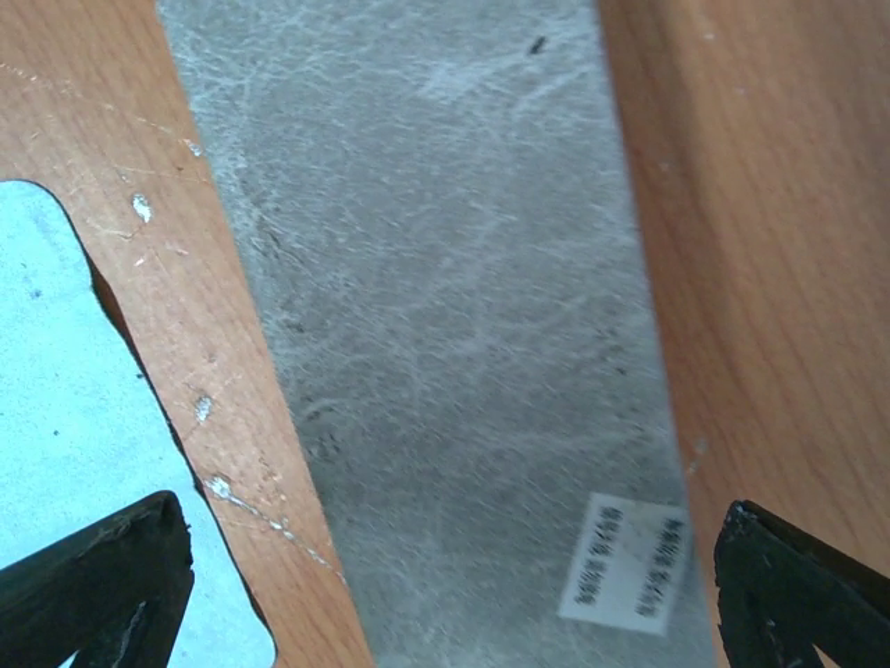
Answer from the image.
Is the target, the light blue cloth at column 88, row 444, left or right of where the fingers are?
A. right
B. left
B

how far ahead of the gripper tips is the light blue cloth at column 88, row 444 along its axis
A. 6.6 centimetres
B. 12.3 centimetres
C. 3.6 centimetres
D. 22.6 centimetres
C

